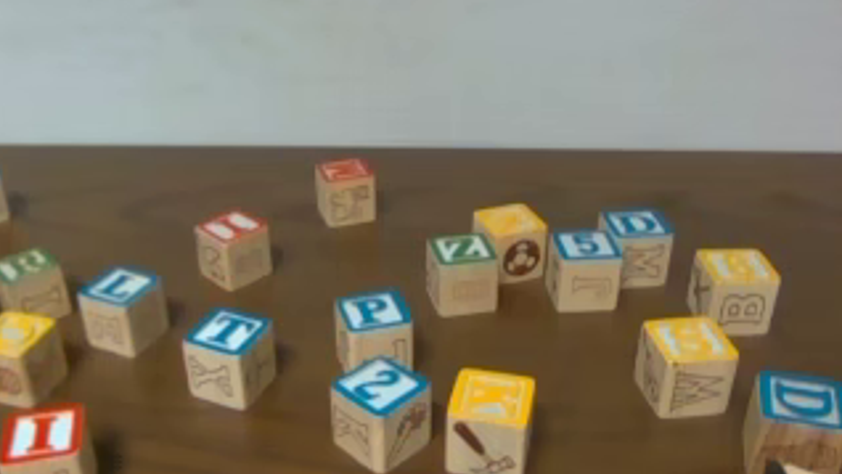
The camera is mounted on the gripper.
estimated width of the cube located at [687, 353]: 39 mm
